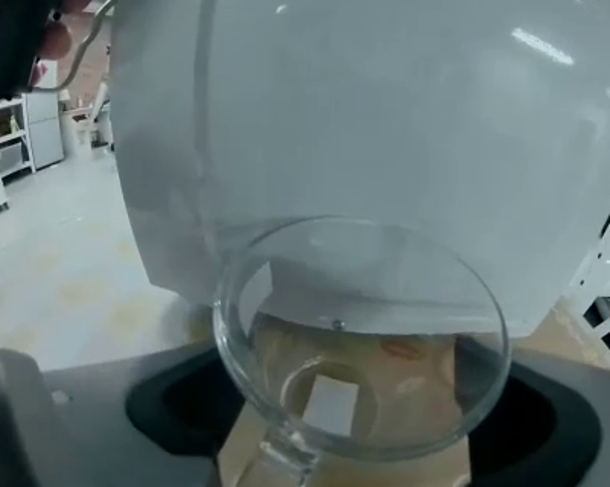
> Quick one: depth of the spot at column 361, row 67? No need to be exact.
8 cm from the camera.
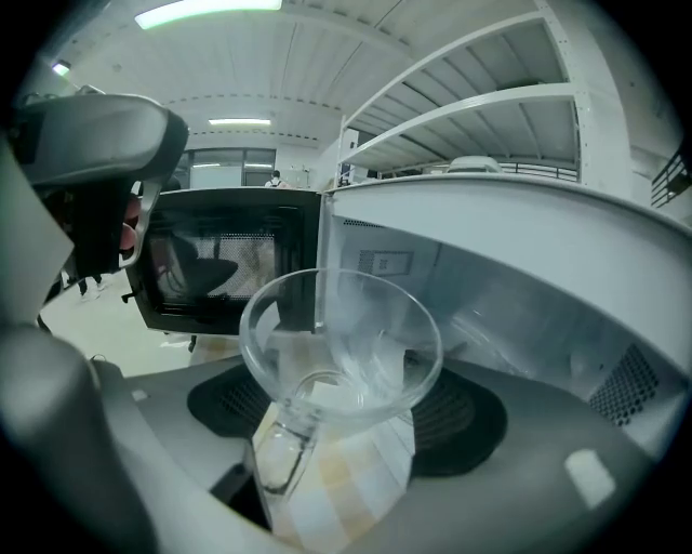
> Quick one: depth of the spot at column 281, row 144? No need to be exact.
355 cm from the camera.
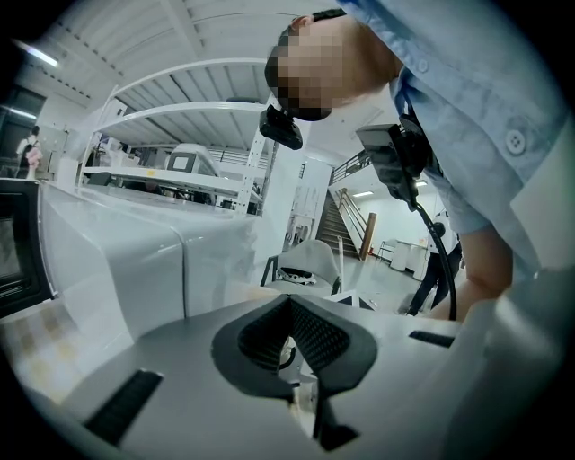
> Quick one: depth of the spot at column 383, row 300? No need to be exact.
132 cm from the camera.
